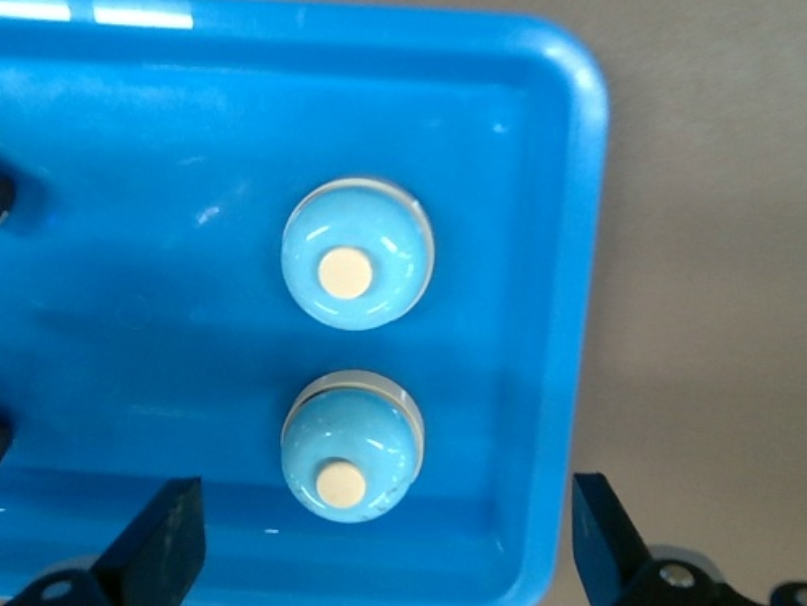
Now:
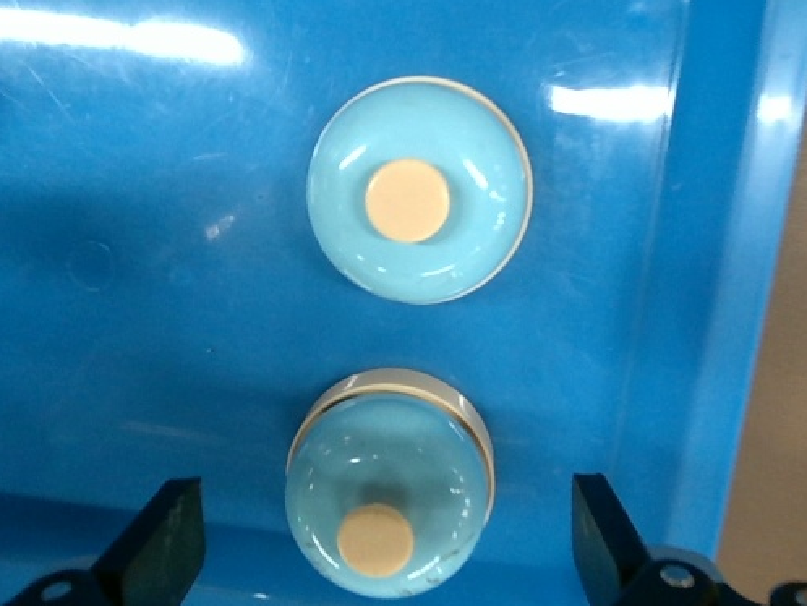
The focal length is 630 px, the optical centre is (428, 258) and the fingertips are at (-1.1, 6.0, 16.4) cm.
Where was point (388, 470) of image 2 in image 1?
[348, 439]
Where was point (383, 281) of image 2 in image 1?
[336, 319]
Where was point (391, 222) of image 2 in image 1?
[336, 287]
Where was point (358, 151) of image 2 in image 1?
[312, 240]
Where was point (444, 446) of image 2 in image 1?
[385, 422]
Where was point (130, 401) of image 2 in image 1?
[168, 399]
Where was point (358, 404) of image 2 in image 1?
[328, 397]
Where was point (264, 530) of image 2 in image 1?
[268, 484]
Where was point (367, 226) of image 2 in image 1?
[321, 288]
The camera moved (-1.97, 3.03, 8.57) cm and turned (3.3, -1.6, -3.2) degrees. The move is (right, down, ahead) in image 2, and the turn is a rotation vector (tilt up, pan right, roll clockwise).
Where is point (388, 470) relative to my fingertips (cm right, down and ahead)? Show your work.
In image 1: (348, 439)
Lens distortion: small
Corrected for the turn = (348, 439) rotated by (-3.3, 1.6, 3.2) degrees = (353, 474)
Shift in x = 353 − 388 = -35 px
Pixels from centre = 353 − 428 = -75 px
Depth = (focal length × move right − pixels from centre × move ahead) / shift = (630 × (-1.97) − (-75) × 8.57) / (-35) = (-1241.1 − (-642.75)) / (-35) = -598.35 / (-35) = 17.1 cm
Right of the camera = (x − centre x) × depth / focal length = (388 − 428) × 17.1 / 630 = -1.1 cm
Down from the camera = (y − centre y) × depth / focal length = (470 − 258) × 17.1 / 630 = 5.8 cm
From the fingertips = (right, down, depth) − fingertips = (-1.1, 5.8, 17.1) − (-1.1, 6.0, 16.4) = (0.0, -0.2, 0.7) cm
If I closed now, would that point be between the fingertips? maybe
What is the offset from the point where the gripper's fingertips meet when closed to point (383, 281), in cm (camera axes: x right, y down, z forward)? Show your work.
In image 1: (336, 319)
Lens distortion: small
Corrected for the turn = (336, 319) rotated by (-3.3, 1.6, 3.2) degrees = (349, 351)
Shift in y = 351 − 281 = 70 px
Pixels from centre = 351 − 258 = 93 px
Depth = (focal length × move down − pixels from centre × move ahead) / shift = (630 × 3.03 − 93 × 8.57) / 70 = (1908.9 − 797.01) / 70 = 1111.89 / 70 = 15.9 cm
Right of the camera = (x − centre x) × depth / focal length = (383 − 428) × 15.9 / 630 = -1.1 cm
Down from the camera = (y − centre y) × depth / focal length = (281 − 258) × 15.9 / 630 = 0.6 cm
From the fingertips = (right, down, depth) − fingertips = (-1.1, 0.6, 15.9) − (-1.1, 6.0, 16.4) = (0.0, -5.4, -0.5) cm
If I closed now, would that point be between the fingertips? no
